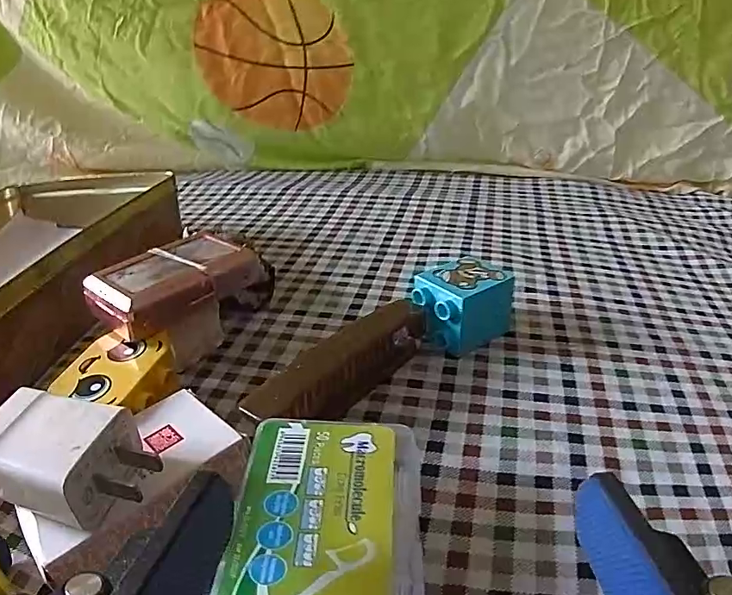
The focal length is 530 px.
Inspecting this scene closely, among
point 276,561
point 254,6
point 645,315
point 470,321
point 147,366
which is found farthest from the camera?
point 254,6

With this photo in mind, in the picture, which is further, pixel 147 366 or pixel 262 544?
pixel 147 366

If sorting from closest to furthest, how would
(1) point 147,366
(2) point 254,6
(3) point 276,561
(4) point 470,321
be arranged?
(3) point 276,561, (1) point 147,366, (4) point 470,321, (2) point 254,6

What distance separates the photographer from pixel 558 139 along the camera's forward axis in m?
0.465

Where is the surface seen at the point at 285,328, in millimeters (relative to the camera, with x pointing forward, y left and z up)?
(266, 41, -16)

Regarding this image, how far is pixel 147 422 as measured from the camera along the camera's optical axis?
6.53 inches

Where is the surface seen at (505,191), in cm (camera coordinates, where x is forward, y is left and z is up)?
(46.2, -12.5, 9.7)

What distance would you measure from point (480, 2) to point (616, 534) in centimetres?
45.2

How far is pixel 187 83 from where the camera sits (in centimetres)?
46.8

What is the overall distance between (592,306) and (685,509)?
14.7 cm

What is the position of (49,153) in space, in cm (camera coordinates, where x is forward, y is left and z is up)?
(53.1, 37.6, 17.6)

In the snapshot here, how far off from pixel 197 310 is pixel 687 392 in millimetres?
222

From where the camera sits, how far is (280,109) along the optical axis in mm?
474

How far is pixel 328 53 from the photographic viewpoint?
0.446m

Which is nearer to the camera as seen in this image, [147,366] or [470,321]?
[147,366]

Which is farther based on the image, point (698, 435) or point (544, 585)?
point (698, 435)

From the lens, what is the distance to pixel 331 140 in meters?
0.491

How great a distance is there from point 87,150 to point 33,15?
0.588 feet

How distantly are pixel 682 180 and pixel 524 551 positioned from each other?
45.9 cm

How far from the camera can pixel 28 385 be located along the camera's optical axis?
222mm

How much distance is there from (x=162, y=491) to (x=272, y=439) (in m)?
0.038

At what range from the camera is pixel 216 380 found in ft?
0.747

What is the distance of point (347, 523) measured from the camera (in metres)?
0.129
